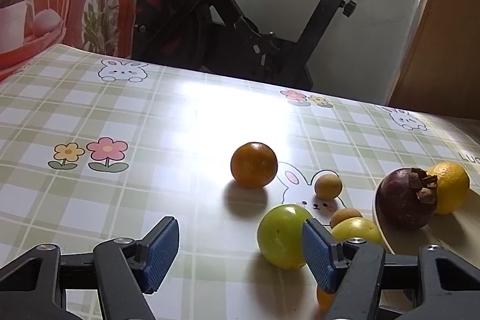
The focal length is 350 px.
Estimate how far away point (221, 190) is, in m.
0.317
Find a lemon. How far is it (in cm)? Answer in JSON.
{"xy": [452, 175], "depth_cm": 31.3}
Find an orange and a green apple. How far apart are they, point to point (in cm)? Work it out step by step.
Orange: pixel (254, 165), depth ≈ 30.6 cm
Green apple: pixel (280, 228), depth ≈ 23.9 cm
Difference across the image ≈ 4.3 cm
Depth difference = 30.6 - 23.9 = 6.7 cm
Straight-line distance = √(difference across the image² + depth difference²) = √(4.3² + 6.7²) = 8.0 cm
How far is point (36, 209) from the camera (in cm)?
24.6
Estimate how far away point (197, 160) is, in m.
0.345
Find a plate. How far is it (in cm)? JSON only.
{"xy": [475, 232], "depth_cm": 31.9}
